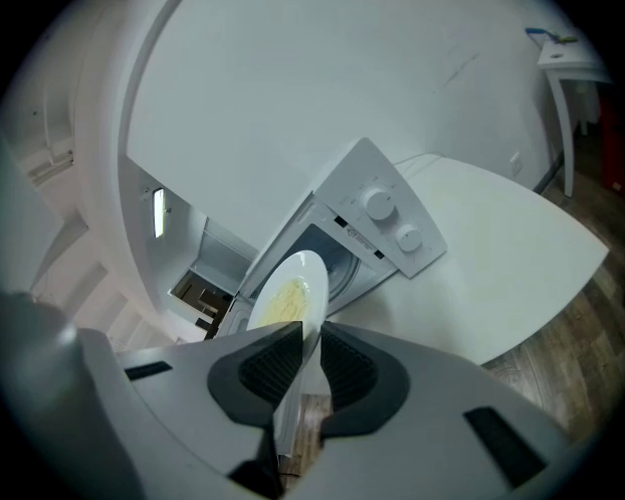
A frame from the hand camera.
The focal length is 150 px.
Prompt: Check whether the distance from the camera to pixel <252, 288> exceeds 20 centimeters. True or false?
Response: true

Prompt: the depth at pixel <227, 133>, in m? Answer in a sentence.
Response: The distance between the lens and pixel <227, 133> is 0.462 meters.

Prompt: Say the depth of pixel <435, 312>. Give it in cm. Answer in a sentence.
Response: In this image, the depth of pixel <435, 312> is roughly 20.6 centimeters.

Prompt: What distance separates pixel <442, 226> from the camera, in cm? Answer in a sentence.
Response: Measured from the camera, pixel <442, 226> is 26.7 centimeters away.

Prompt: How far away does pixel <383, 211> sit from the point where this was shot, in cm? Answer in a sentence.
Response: From the lens, pixel <383, 211> is about 18.2 centimeters away.

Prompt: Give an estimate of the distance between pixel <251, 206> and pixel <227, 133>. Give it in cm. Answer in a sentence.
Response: The vector from pixel <251, 206> to pixel <227, 133> has a length of 32.9 centimeters.

